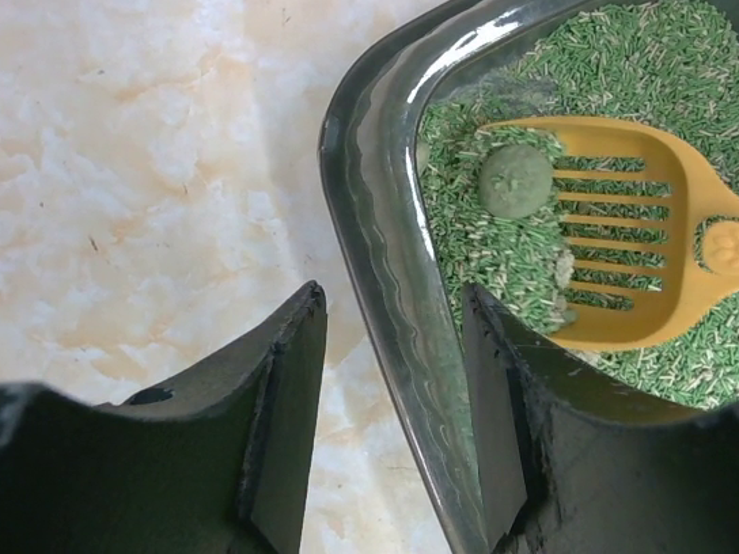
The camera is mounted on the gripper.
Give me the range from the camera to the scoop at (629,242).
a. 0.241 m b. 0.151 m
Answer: a
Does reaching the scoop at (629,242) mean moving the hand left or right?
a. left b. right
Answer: b
